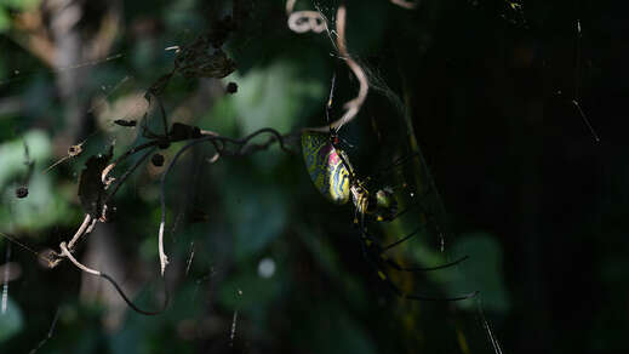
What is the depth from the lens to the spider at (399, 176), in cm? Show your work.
Edge pixels: (374, 78), (465, 300)
Actual size across the line of sight ~ 5.0 cm
Apparent size = sqrt((465 - 374)**2 + (300 - 78)**2) = 240 px
Focal length ~ 2460 px
Depth = focal length * actual size / apparent size = 2460 * 5.0 / 240 = 51.2 cm
